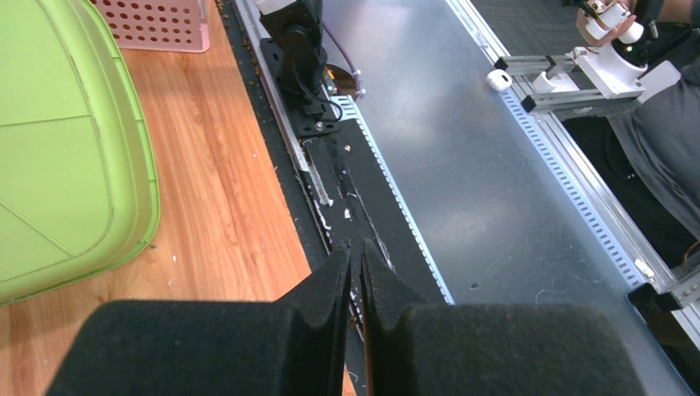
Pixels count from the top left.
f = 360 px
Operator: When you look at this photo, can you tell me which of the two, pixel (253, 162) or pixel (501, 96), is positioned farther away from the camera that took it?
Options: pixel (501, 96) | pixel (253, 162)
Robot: pixel (501, 96)
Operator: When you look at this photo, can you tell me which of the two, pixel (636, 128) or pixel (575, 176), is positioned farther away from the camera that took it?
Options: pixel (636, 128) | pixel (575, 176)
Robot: pixel (636, 128)
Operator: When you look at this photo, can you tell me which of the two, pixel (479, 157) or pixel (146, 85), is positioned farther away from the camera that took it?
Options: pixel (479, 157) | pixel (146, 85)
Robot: pixel (479, 157)
